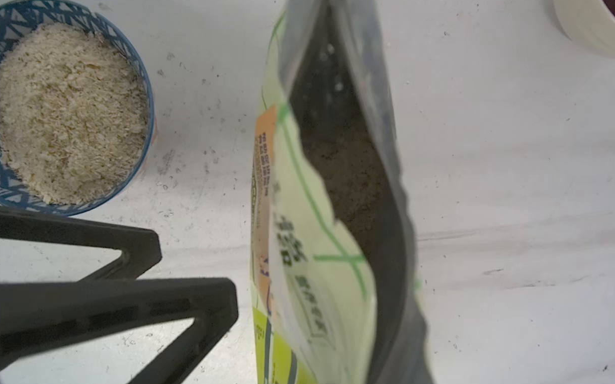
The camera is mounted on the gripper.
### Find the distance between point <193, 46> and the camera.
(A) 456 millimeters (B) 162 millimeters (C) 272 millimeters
C

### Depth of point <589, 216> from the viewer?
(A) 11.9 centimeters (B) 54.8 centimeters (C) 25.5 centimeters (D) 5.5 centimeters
C

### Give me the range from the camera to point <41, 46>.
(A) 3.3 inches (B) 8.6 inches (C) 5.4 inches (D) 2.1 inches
B

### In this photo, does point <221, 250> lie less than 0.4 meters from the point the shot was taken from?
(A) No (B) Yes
B

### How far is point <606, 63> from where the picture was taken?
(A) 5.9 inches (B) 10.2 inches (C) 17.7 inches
B

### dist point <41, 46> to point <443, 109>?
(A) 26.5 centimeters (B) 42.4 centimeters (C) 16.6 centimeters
A

